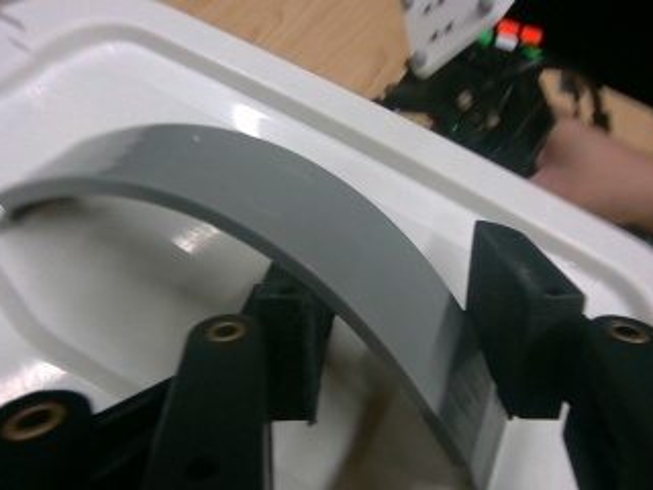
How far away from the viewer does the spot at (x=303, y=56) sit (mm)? 371 mm
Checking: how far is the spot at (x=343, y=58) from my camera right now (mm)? 373 mm
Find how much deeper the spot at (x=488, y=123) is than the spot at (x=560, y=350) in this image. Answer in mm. 140 mm
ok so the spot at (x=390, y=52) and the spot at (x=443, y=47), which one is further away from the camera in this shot The spot at (x=390, y=52)
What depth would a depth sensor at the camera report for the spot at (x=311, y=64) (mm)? 366 mm
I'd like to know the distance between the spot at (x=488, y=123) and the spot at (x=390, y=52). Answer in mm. 205 mm
